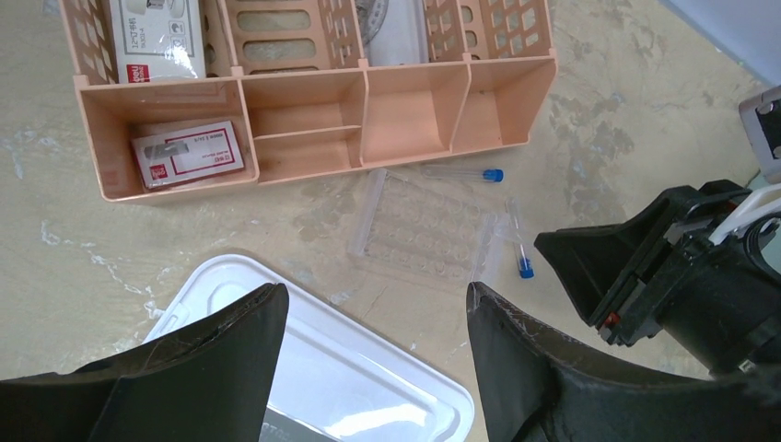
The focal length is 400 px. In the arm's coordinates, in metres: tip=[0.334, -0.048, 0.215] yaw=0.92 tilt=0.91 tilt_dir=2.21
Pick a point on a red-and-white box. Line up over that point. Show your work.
Red-and-white box: pixel (191, 154)
Where the gripper would land: (305, 260)
Offset right in the image ≈ -0.088 m
Offset up in the image ≈ 0.080 m
Image right, in the arm's axes = (cos(yaw), sin(yaw)) = (cos(0.92), sin(0.92)) = (0.606, 0.796)
Image up, in the arm's axes = (-sin(yaw), cos(yaw)) = (-0.796, 0.606)
Move = offset right × image right + offset up × image up = -0.088 × (0.606, 0.796) + 0.080 × (-0.796, 0.606) = (-0.117, -0.022) m
Target = tip + move = (0.334, -0.048) + (-0.117, -0.022) = (0.217, -0.070) m
Length of the move = √((-0.117)² + (-0.022)²) = 0.119 m
Lined up before moving (within 0.02 m)? 0.119 ≥ 0.02, so no
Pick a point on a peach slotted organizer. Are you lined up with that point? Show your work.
Peach slotted organizer: pixel (329, 114)
Where the gripper would land: (305, 260)
Offset right in the image ≈ 0.015 m
Offset up in the image ≈ 0.122 m
Image right, in the arm's axes = (cos(yaw), sin(yaw)) = (cos(0.92), sin(0.92)) = (0.606, 0.796)
Image up, in the arm's axes = (-sin(yaw), cos(yaw)) = (-0.796, 0.606)
Move = offset right × image right + offset up × image up = 0.015 × (0.606, 0.796) + 0.122 × (-0.796, 0.606) = (-0.088, 0.086) m
Target = tip + move = (0.334, -0.048) + (-0.088, 0.086) = (0.246, 0.038) m
Length of the move = √((-0.088)² + 0.086²) = 0.123 m
Lined up (within 0.02 m)? 0.123 ≥ 0.02, so no
